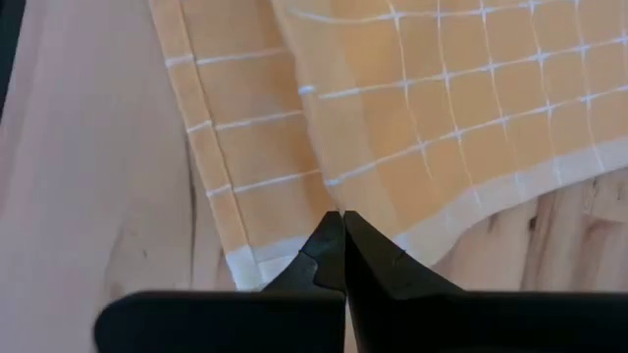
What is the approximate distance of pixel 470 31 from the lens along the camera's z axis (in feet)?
0.556

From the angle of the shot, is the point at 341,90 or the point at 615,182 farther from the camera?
the point at 615,182

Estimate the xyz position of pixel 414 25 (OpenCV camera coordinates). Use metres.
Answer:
(0.052, -0.077, 0.161)

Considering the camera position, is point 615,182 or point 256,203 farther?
point 615,182

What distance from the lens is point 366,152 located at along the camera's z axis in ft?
0.520

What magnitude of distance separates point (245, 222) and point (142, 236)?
1.85 inches

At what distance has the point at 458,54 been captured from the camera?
16.9cm

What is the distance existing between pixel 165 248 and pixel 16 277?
0.196 ft

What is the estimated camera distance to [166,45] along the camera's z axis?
140 millimetres

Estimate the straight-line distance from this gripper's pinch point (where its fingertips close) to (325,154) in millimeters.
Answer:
52

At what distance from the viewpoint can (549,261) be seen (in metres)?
0.201

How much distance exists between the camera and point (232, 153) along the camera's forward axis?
0.146 metres

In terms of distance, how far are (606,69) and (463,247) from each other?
14.2 cm

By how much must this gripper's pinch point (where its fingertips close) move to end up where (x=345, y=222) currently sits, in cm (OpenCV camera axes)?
(-0.1, -0.5, -1.4)

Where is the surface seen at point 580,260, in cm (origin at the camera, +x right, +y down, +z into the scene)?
(17.7, 5.5, 20.8)

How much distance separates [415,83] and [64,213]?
17.5 cm

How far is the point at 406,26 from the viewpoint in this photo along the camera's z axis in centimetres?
16.0

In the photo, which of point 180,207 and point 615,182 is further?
point 615,182

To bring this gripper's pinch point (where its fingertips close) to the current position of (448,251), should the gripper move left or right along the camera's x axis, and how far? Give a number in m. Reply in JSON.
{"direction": "right", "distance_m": 0.066}

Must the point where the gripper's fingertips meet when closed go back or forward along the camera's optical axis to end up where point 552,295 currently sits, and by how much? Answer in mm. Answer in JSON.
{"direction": "back", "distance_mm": 73}

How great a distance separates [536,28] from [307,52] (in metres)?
0.136

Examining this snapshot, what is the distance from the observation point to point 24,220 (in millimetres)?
134

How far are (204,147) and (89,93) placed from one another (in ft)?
0.175

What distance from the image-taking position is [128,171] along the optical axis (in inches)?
5.57

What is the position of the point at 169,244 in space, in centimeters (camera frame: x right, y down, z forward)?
(-6.6, 3.1, 14.7)
